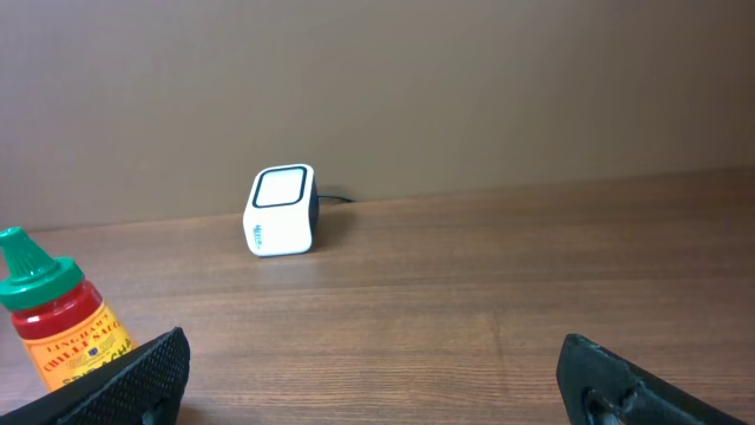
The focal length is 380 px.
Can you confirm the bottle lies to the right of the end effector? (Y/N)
N
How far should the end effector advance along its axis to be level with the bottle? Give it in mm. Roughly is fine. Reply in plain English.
The forward distance from the fingertips along the approach axis to the bottle is 108 millimetres.
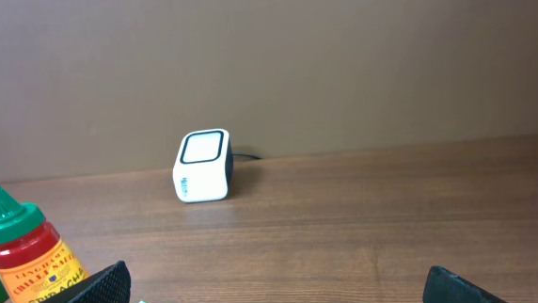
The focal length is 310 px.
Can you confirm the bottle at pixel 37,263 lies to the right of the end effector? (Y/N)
N
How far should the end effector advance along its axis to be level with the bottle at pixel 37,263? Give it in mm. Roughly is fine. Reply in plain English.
The forward distance from the fingertips along the approach axis to the bottle at pixel 37,263 is 109 millimetres.
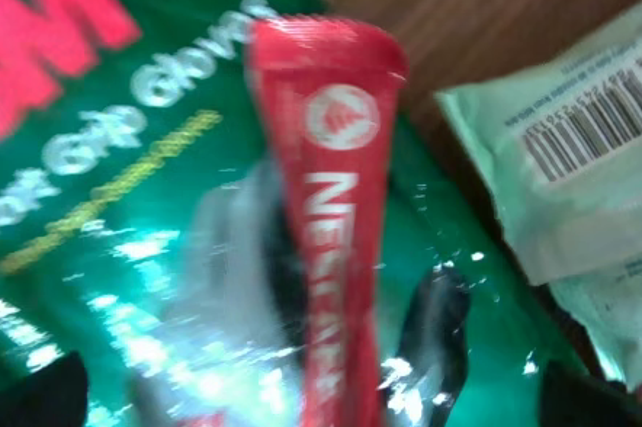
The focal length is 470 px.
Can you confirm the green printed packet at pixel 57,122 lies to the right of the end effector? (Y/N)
N
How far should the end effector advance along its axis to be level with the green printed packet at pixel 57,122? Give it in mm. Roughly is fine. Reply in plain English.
The forward distance from the fingertips along the approach axis to the green printed packet at pixel 57,122 is 40 millimetres.
